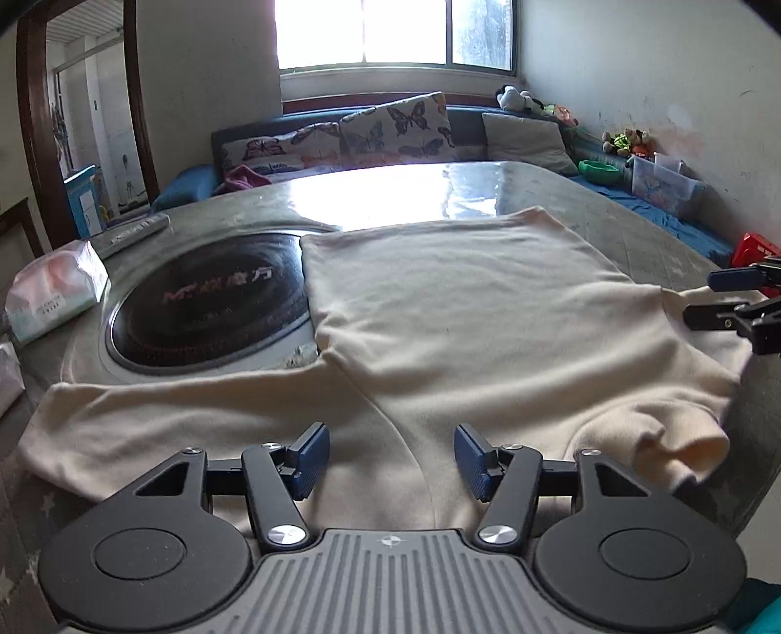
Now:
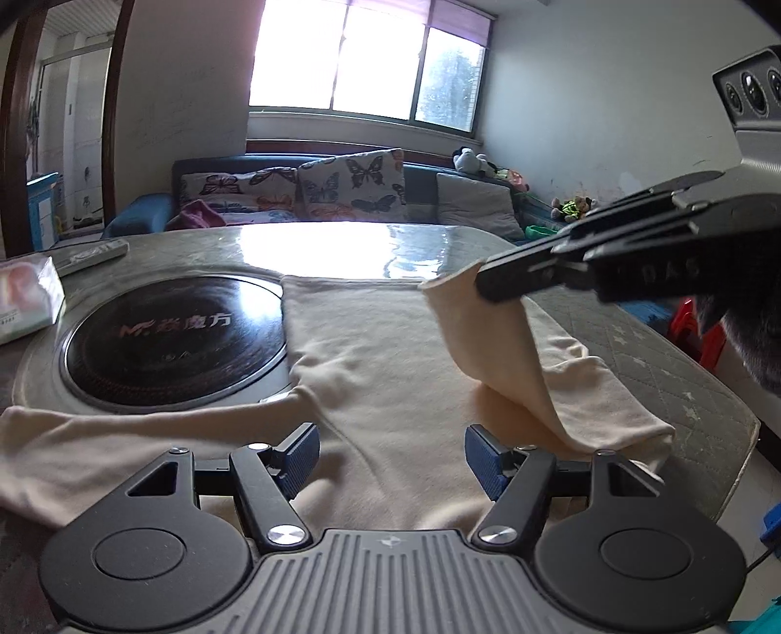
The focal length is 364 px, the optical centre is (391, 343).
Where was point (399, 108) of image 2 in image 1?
[434, 53]
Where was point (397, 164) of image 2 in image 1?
[439, 107]
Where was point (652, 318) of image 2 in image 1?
[713, 253]
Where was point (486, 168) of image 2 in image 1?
[532, 105]
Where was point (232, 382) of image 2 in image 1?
[273, 332]
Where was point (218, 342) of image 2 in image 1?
[260, 295]
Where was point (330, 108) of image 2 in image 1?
[363, 60]
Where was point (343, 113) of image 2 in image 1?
[378, 64]
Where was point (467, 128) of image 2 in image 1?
[507, 67]
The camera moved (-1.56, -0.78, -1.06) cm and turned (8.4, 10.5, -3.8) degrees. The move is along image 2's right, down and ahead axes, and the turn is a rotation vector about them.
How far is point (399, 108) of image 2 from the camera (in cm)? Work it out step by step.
Same point in image 1: (434, 53)
Lens distortion: too large to triangulate
Depth by eye ~ 252.9 cm
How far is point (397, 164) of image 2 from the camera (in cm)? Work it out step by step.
Same point in image 1: (439, 107)
Lens distortion: too large to triangulate
Depth by eye ~ 189.0 cm
